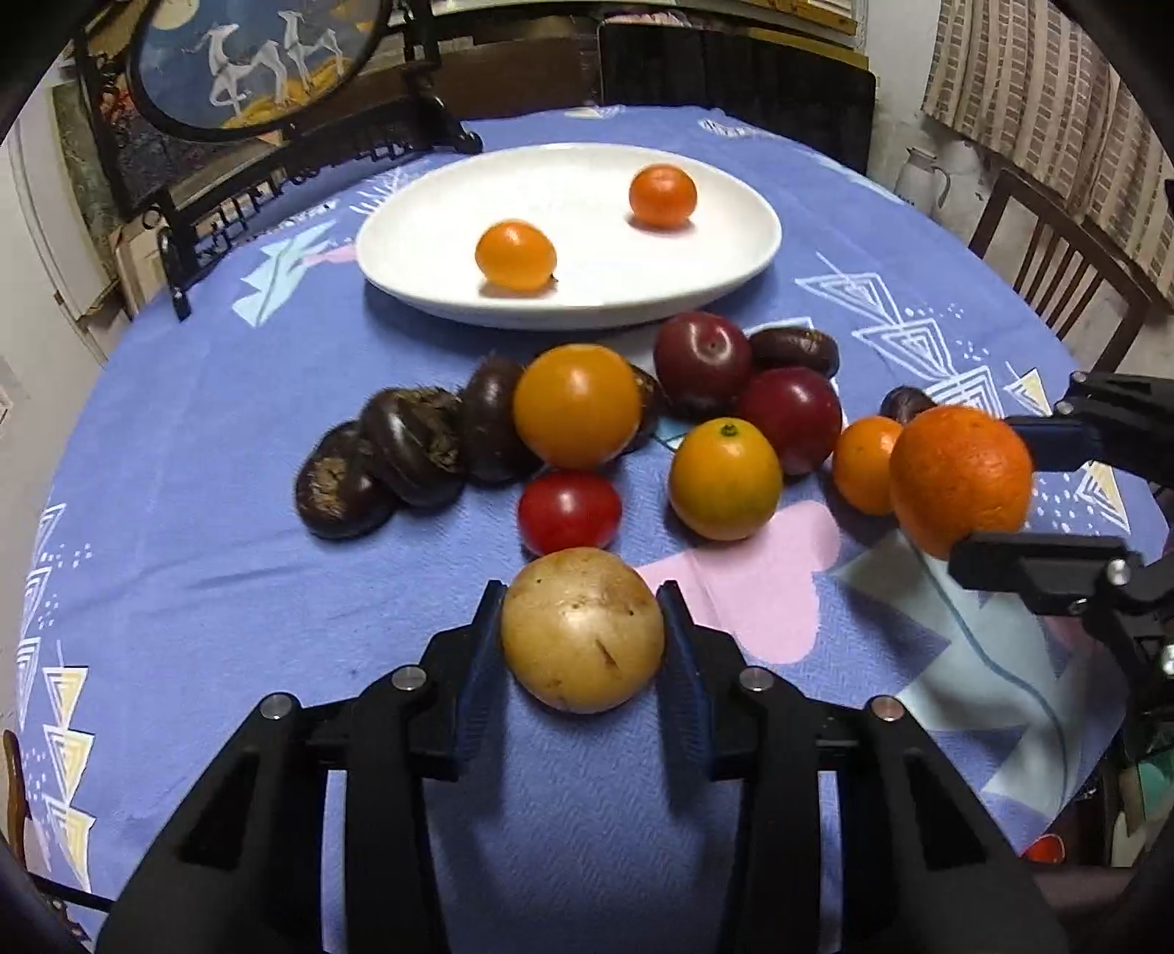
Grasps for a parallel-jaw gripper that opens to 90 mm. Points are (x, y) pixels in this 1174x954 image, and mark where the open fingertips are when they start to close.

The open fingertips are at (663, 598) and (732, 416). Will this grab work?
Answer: No

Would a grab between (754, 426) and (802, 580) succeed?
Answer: No

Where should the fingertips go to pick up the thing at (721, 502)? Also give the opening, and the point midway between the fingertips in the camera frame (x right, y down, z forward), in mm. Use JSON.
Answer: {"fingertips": [[646, 422], [798, 591]], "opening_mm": 78, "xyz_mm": [44, 5, 140]}

